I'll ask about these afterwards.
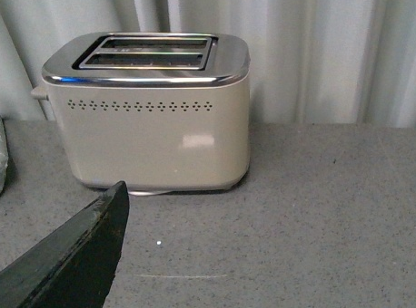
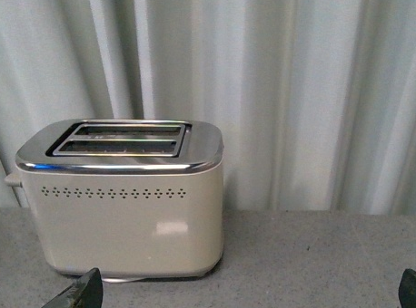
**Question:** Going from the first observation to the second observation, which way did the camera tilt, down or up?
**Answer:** up

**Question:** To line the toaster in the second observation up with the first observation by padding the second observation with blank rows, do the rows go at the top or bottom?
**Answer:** bottom

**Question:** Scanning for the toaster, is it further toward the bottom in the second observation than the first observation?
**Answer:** yes

